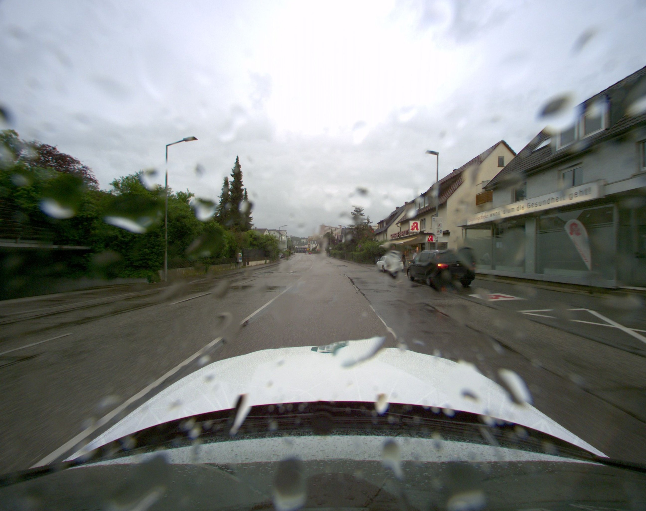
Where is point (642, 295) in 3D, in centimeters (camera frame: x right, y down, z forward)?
(910, 117, 699)

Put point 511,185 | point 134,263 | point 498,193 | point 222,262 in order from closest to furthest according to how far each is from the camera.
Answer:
point 134,263
point 511,185
point 498,193
point 222,262

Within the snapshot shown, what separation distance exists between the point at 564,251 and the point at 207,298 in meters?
13.8

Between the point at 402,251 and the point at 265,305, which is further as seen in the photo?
the point at 402,251

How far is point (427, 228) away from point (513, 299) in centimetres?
2035

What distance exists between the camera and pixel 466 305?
7.15 m

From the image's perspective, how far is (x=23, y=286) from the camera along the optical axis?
13.5 meters

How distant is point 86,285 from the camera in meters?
13.6

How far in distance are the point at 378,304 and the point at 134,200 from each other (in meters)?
17.9

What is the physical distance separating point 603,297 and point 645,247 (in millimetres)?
2689

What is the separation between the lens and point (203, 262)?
66.5 feet

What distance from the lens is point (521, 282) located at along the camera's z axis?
36.1ft

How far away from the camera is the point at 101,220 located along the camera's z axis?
14.9 meters

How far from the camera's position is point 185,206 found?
18398 mm

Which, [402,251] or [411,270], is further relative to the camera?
[402,251]

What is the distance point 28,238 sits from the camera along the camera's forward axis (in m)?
12.5

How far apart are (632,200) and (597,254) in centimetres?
193

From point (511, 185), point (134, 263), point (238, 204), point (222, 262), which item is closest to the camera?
point (134, 263)

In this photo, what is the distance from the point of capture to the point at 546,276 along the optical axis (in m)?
10.2

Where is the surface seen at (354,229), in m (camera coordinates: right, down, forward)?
(6.65, -5.91, 59.53)

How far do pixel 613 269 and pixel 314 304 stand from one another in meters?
9.82

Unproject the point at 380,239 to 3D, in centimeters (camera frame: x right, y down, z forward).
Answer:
(1051, -282, 4755)

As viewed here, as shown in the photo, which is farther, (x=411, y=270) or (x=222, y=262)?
(x=222, y=262)
